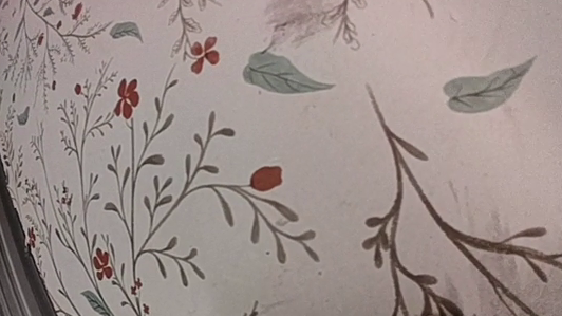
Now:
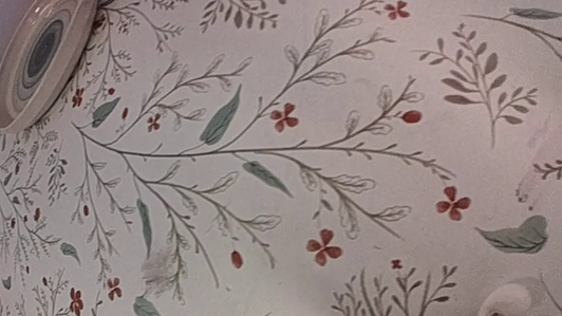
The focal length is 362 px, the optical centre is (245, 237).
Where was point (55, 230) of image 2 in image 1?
[103, 16]
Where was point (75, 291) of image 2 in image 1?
[127, 82]
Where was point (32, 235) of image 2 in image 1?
[66, 38]
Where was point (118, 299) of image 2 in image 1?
[212, 68]
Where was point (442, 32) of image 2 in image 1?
out of view
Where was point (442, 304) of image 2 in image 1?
out of view
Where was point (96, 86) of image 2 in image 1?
out of view
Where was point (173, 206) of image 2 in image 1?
out of view
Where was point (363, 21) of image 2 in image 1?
out of view
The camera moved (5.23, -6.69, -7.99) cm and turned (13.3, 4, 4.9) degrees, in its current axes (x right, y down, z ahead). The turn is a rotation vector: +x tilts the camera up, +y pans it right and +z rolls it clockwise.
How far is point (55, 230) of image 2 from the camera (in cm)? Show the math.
Match in image 1: (103, 16)
Lens distortion: too large to triangulate
Depth ~ 25.4 cm
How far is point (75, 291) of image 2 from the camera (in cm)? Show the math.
Match in image 1: (127, 82)
Lens distortion: too large to triangulate
Depth ~ 23.2 cm
